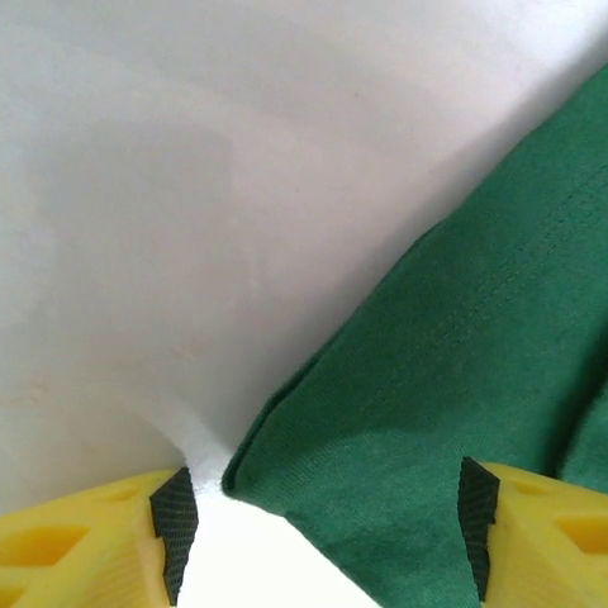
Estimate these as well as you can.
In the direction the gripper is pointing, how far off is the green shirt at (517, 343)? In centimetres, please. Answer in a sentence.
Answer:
Depth-wise, along the approach, the green shirt at (517, 343) lies in front of the fingers by 2.3 cm.
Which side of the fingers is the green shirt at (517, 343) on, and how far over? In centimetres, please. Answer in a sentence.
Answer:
Taken left-right from the claw, the green shirt at (517, 343) is located 4.1 cm to the right.
